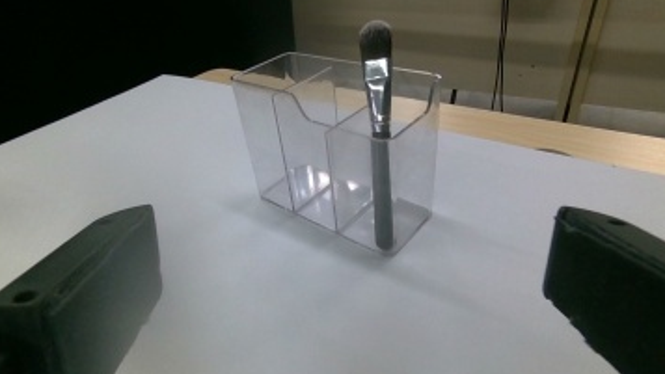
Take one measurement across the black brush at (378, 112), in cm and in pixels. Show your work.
Physical size ≈ 14.1 cm
Edge pixels: (374, 21), (386, 247)
Size in the image = √((386 - 374)² + (247 - 21)²) = 226 px
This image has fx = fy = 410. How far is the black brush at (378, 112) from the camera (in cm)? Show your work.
Distance = focal length · physical size / size in the image = 410 · 14.1 / 226 = 25.6 cm
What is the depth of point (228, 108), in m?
0.489
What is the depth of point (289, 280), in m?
0.253
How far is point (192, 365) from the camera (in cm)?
21.2
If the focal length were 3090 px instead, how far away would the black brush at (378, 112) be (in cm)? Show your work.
Distance = focal length · physical size / size in the image = 3090 · 14.1 / 226 = 192.8 cm
